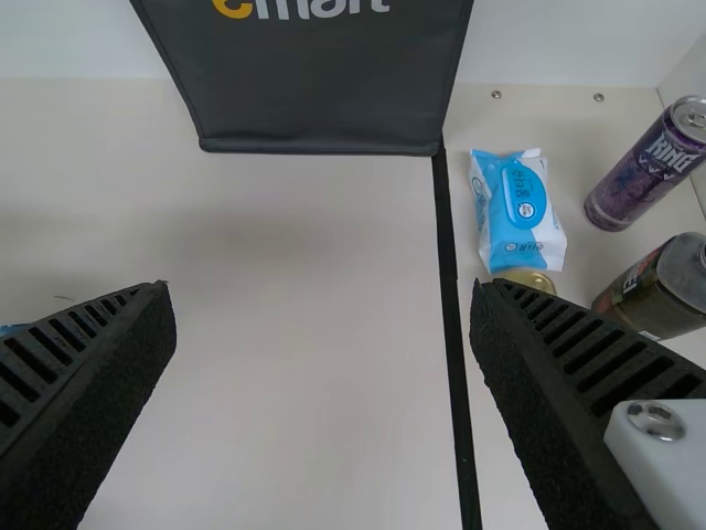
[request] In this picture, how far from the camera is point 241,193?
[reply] Approx. 51.6 cm
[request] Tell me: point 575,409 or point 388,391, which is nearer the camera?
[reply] Point 575,409
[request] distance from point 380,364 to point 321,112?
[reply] Approx. 28.4 cm
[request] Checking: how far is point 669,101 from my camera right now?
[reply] Approx. 58.3 cm
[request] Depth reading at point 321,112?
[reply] Approx. 48.7 cm
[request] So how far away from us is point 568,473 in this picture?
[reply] Approx. 6.6 cm
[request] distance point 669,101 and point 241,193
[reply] Approx. 58.3 cm
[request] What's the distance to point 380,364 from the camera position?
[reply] Approx. 43.4 cm
